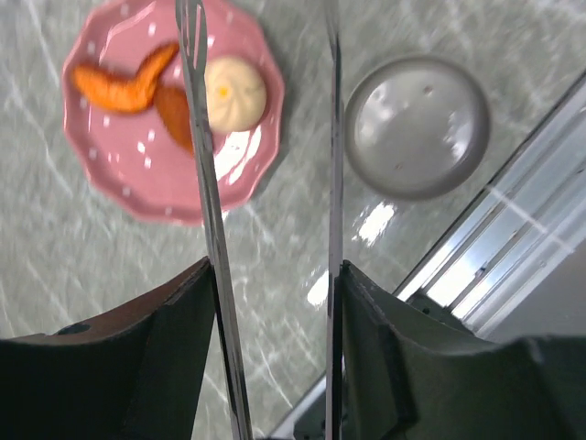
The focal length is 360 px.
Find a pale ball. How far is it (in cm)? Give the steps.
Position in the image: (235, 92)
Edge pixels: (233, 57), (239, 131)
Apparent size = √((239 − 233)² + (131 − 57)²) = 74 px
Actual size ≈ 5.6 cm
Depth = focal length × actual size / apparent size = 360 × 5.6 / 74 = 27.2 cm
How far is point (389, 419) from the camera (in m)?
0.071
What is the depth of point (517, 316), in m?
0.321
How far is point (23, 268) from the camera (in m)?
0.374
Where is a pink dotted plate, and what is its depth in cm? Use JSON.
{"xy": [120, 175], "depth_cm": 32.9}
